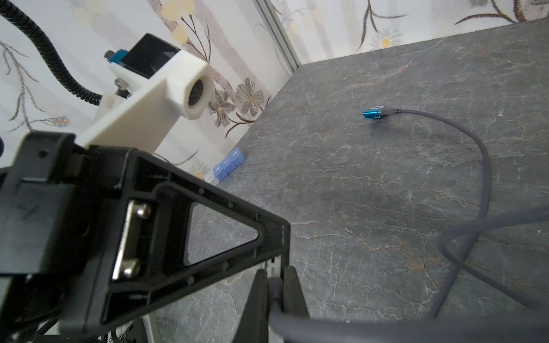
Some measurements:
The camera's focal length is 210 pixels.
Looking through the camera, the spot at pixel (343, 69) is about 19.9in away.
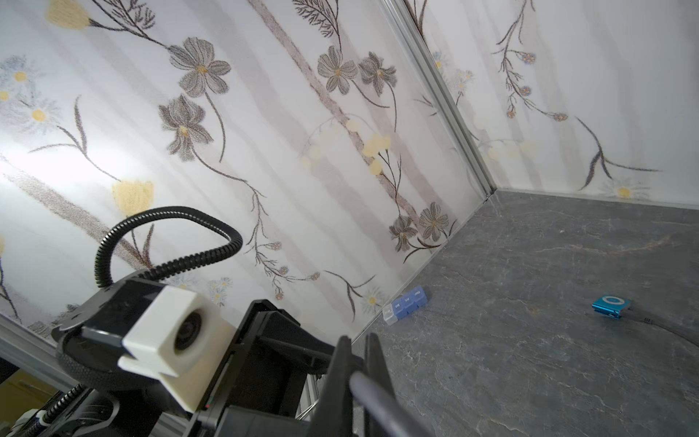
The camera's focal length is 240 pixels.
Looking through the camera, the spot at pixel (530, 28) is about 17.6in away.
